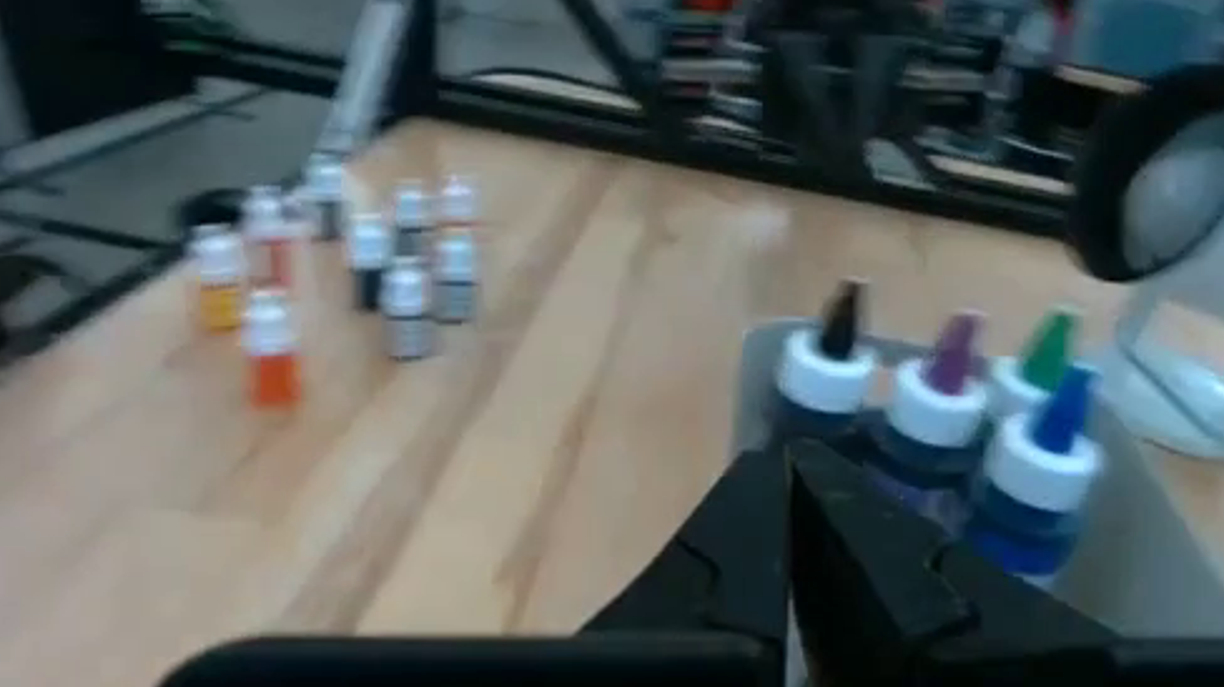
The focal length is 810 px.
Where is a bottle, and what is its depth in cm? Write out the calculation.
Position in the image: (1044, 460)
Edge pixels: (990, 452), (1089, 486)
Apparent size = √((1089 − 990)² + (486 − 452)²) = 105 px
True size ≈ 2.8 cm
Depth = focal length × true size ÷ apparent size = 810 × 2.8 ÷ 105 = 21.6 cm
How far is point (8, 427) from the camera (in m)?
0.30
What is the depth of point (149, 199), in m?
2.26
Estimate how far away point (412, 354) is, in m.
0.38
